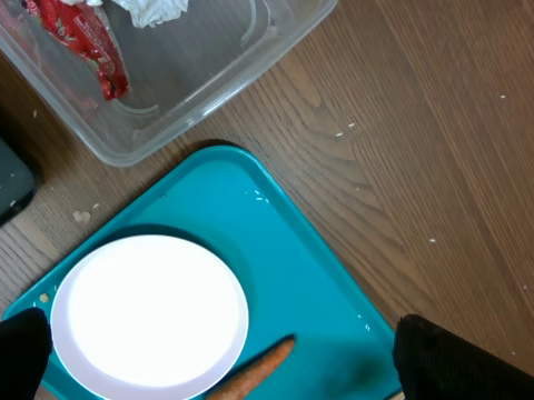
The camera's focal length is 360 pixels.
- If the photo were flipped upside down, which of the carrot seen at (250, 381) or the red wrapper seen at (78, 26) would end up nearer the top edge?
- The carrot
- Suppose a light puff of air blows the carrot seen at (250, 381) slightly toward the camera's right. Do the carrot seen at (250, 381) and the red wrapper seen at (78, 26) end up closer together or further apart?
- Further apart
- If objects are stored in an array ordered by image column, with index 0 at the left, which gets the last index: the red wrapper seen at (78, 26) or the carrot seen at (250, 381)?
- The carrot
